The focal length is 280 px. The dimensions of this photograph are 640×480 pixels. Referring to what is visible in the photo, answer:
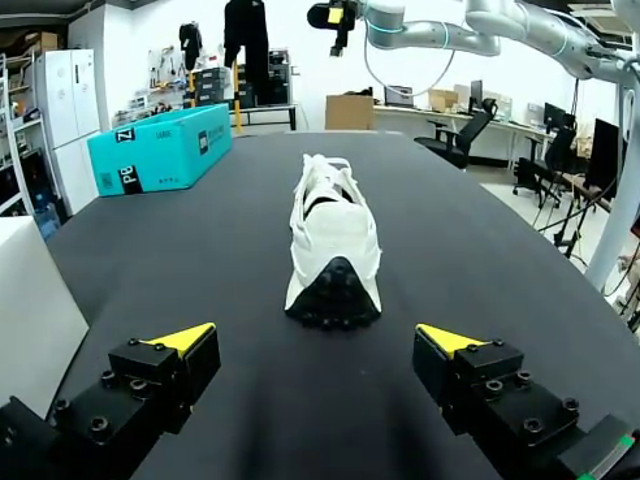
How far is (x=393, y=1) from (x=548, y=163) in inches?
109.83

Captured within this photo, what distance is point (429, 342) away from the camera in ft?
0.309

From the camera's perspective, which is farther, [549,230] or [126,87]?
[126,87]

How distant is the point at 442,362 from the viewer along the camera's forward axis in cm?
7.9

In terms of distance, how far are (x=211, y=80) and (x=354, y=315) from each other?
3.080 meters

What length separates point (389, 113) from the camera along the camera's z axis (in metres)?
2.821

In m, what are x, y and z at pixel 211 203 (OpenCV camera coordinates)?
(-0.203, -0.067, 0.484)

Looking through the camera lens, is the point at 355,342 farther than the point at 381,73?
No

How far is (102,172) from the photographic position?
1.654ft

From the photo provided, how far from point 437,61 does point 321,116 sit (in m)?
1.697

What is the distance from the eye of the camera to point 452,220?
1.401 feet

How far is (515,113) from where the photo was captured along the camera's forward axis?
9.935 ft

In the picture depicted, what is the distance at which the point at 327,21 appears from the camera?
481 mm

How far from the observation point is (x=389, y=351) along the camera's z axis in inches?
8.82

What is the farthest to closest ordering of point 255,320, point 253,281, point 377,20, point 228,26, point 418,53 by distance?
1. point 418,53
2. point 228,26
3. point 377,20
4. point 253,281
5. point 255,320

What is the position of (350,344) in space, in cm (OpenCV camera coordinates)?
(2.7, 9.3, 23.3)

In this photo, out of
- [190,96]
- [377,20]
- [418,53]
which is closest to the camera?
[377,20]

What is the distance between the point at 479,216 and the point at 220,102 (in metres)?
2.955

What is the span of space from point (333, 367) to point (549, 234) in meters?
2.671

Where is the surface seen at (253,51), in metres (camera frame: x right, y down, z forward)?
(-0.570, -1.594, 1.884)

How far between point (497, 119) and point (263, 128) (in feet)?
10.272

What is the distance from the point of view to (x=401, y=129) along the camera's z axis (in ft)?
9.986
